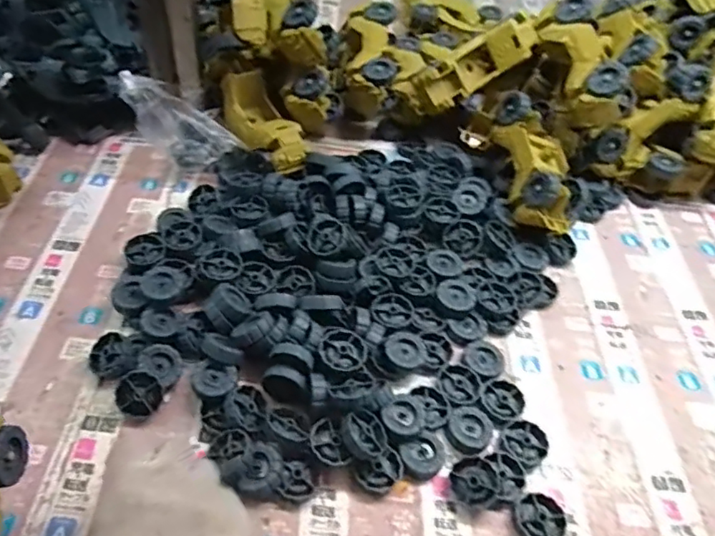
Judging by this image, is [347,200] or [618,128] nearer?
[347,200]

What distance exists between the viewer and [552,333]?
1.930ft

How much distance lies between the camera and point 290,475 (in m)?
0.440

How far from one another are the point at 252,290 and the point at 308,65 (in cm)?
29.0

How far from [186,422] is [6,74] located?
47.8cm

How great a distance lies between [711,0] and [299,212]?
60.8 centimetres

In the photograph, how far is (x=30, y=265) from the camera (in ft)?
1.838

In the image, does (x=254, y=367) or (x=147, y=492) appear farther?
(x=254, y=367)

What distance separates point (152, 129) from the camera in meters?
0.654

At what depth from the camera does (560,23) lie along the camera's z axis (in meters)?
0.698

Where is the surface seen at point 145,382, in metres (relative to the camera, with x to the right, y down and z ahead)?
(-0.176, 0.095, 0.456)

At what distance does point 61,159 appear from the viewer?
2.217 ft

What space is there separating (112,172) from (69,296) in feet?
0.633

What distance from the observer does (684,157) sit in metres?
0.732

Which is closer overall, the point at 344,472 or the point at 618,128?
the point at 344,472

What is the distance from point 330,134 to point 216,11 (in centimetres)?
20.4

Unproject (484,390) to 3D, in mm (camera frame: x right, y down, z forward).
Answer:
(113, 110, 519)

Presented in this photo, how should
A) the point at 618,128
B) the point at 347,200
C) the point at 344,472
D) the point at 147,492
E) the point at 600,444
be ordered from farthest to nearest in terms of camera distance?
the point at 618,128
the point at 347,200
the point at 600,444
the point at 344,472
the point at 147,492

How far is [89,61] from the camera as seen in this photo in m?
0.678

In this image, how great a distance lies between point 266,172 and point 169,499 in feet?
1.340

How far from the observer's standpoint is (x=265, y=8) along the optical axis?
24.86 inches

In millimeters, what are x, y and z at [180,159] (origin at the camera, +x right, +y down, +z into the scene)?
(-203, -125, 635)

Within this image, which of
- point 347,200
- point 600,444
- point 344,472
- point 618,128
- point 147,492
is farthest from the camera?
point 618,128
